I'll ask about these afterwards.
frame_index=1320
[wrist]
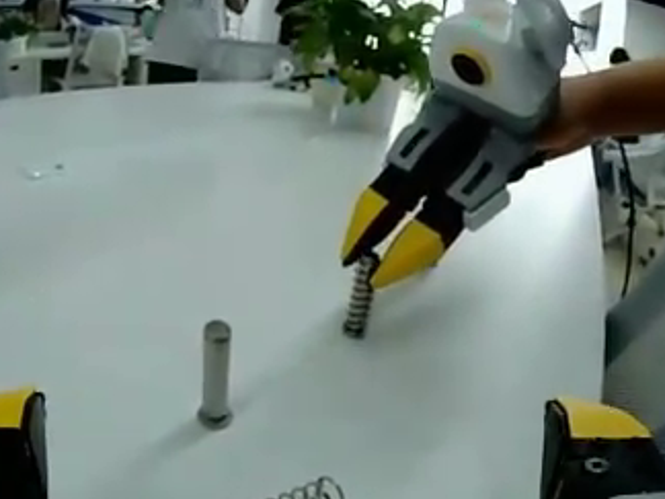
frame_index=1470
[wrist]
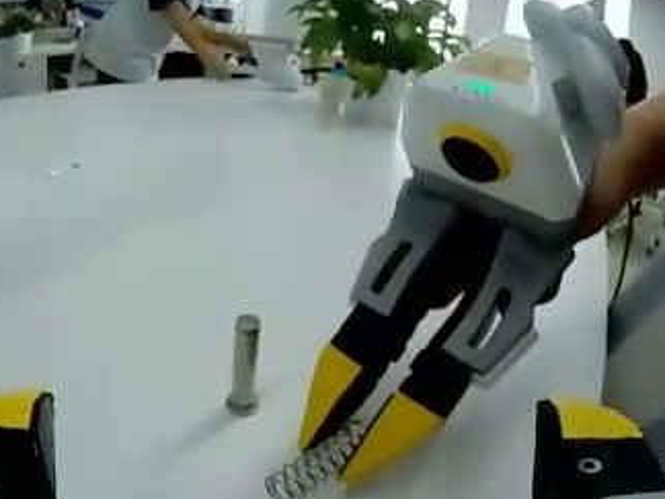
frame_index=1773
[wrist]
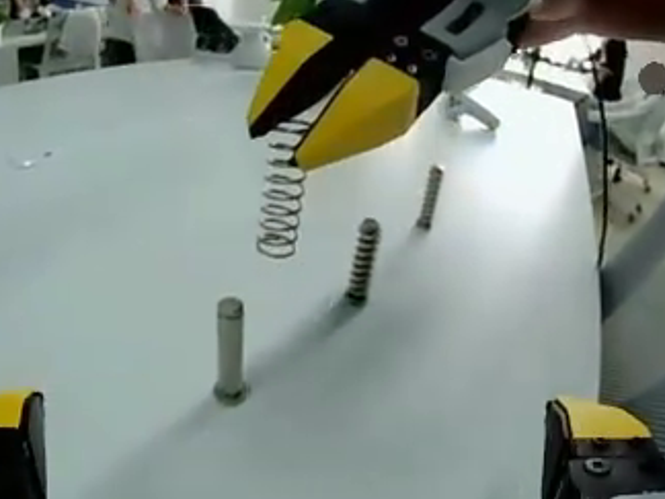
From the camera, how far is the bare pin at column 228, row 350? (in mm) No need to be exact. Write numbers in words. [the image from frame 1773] one hundred eighty-six millimetres
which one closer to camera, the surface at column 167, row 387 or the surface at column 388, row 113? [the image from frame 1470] the surface at column 167, row 387
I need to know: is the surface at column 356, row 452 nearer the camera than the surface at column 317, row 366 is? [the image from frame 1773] yes
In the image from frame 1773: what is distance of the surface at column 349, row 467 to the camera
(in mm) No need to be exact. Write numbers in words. one hundred seventy-nine millimetres
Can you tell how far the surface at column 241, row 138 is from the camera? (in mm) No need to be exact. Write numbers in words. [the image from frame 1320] seven hundred one millimetres
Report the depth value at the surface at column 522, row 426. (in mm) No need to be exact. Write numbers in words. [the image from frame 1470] two hundred twenty-four millimetres
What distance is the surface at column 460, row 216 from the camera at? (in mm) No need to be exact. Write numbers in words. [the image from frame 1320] two hundred forty-four millimetres
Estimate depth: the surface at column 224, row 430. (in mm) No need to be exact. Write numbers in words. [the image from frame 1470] two hundred millimetres
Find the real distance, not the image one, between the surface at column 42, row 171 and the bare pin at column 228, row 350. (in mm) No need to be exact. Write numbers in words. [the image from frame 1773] three hundred seventy millimetres
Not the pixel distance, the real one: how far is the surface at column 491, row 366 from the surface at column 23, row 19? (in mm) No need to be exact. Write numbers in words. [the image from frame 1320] three thousand six hundred eighty millimetres
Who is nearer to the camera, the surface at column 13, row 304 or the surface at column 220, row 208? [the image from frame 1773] the surface at column 13, row 304
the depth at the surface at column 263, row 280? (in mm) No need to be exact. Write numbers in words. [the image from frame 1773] two hundred ninety-five millimetres
